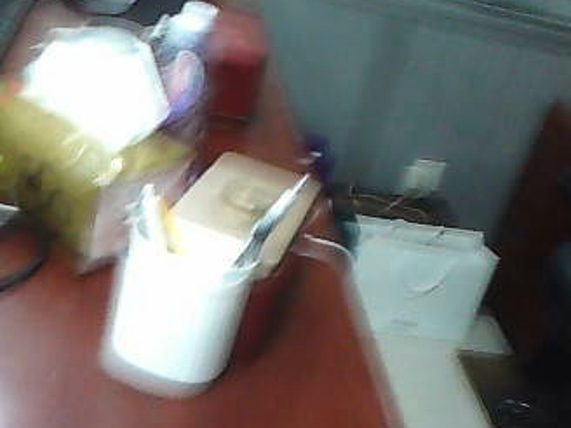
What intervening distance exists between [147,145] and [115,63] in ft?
0.250

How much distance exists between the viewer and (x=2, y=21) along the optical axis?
107.1 centimetres

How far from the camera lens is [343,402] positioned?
584 millimetres

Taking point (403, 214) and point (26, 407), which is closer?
point (26, 407)

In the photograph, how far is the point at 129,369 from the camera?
55.8cm

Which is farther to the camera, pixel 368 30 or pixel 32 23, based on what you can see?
pixel 368 30

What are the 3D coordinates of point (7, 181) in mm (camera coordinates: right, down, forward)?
(-236, -28, 685)

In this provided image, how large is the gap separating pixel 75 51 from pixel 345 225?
1.153 metres

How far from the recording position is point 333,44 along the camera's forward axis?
5.772 feet

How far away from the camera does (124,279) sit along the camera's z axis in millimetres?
541

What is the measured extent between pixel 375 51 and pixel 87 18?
0.767 m

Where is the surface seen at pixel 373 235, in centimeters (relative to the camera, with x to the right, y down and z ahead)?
(20.1, 5.0, 179.3)

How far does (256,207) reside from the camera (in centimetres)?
61.2

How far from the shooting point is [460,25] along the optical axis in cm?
175.5

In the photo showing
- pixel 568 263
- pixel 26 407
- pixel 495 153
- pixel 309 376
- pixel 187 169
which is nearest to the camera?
pixel 26 407

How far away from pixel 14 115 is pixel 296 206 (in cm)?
24.5

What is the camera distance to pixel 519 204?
6.323 feet

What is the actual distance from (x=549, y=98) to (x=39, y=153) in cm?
149.1

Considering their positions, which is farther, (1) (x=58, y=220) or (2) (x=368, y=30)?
(2) (x=368, y=30)

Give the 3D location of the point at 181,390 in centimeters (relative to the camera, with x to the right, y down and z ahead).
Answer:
(-7.2, 12.3, 55.6)

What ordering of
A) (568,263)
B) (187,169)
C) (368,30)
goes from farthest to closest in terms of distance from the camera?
1. (368,30)
2. (568,263)
3. (187,169)

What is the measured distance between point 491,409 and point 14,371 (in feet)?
4.523

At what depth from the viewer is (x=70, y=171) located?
624 mm
